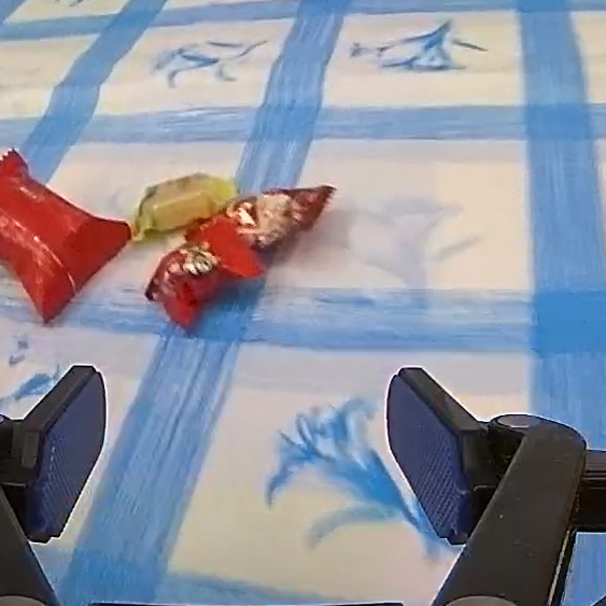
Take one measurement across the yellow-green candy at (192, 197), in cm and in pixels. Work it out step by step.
Actual size ≈ 4.3 cm
Edge pixels: (129, 224), (232, 181)
Size in the image = √((232 − 129)² + (224 − 181)²) = 112 px
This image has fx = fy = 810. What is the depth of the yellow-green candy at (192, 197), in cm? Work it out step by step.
Depth = focal length × actual size / size in the image = 810 × 4.3 / 112 = 31.1 cm
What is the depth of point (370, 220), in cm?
28.7
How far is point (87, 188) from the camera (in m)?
0.34
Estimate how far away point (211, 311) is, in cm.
26.9
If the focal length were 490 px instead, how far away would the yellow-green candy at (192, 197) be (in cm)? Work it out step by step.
Depth = focal length × actual size / size in the image = 490 × 4.3 / 112 = 18.8 cm
